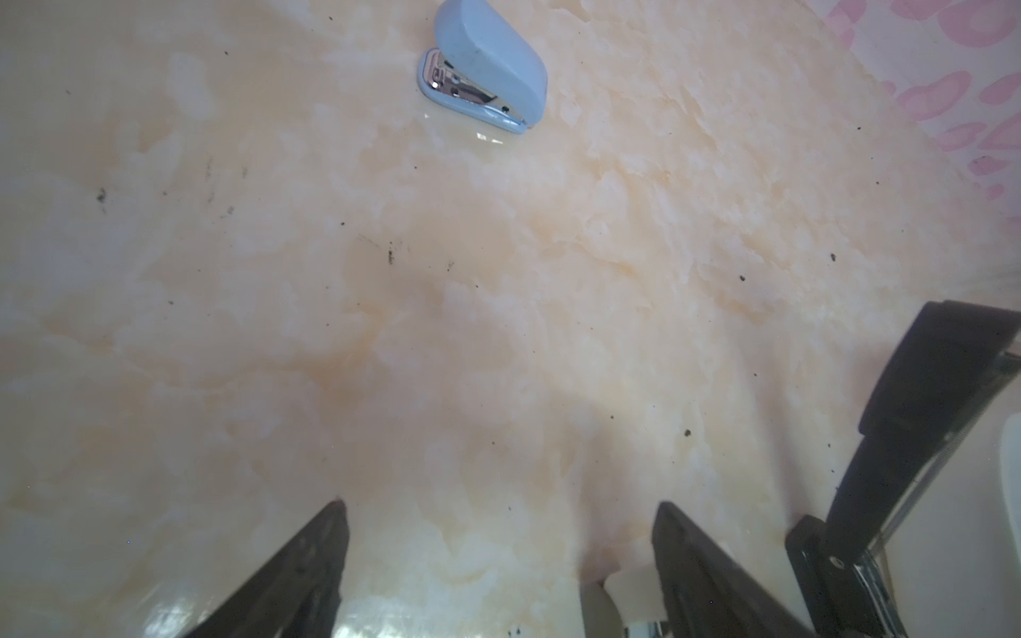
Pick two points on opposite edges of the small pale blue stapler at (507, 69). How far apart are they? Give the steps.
Real span: about 5.3 cm
Edges: (436, 42), (546, 85)
Apparent span = sqrt((546 - 436)^2 + (85 - 42)^2) = 118 px
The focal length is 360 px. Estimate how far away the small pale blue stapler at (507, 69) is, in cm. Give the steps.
Distance from the camera = focal length * real span / apparent span = 360 * 5.3 / 118 = 16.2 cm
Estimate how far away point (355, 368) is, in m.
0.142
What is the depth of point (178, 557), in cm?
11.3
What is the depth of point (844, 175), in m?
0.330
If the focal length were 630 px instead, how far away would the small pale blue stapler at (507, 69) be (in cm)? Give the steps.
Distance from the camera = focal length * real span / apparent span = 630 * 5.3 / 118 = 28.3 cm
